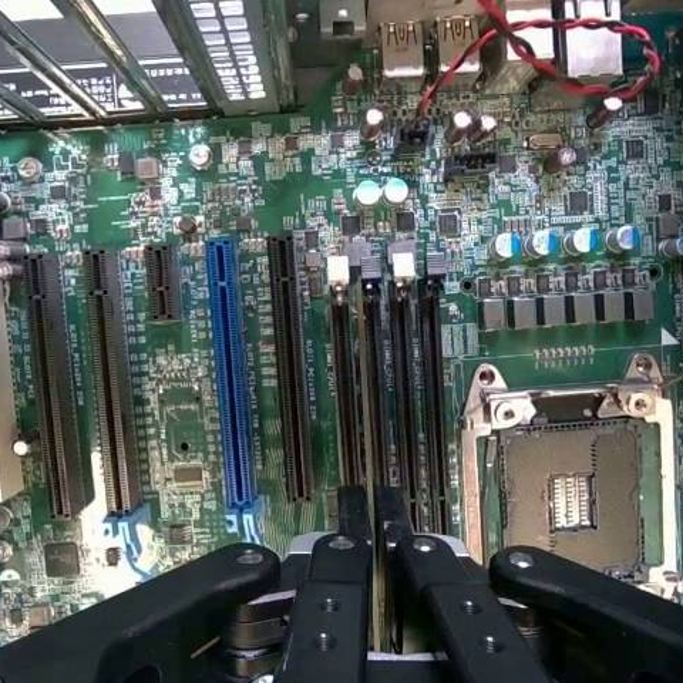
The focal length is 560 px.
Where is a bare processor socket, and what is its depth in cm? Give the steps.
Pixel: (576, 491)
Edges: (461, 475), (675, 472)
Apparent size = sqrt((675 - 461)^2 + (475 - 472)^2) = 214 px
Physical size ≈ 7.8 cm
Distance from the camera = focal length * physical size / apparent size = 560 * 7.8 / 214 = 20.4 cm
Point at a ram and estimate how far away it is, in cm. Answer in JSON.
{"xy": [367, 406], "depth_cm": 19.5}
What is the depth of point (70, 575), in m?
0.20
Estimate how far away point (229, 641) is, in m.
0.10
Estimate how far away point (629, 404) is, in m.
0.19
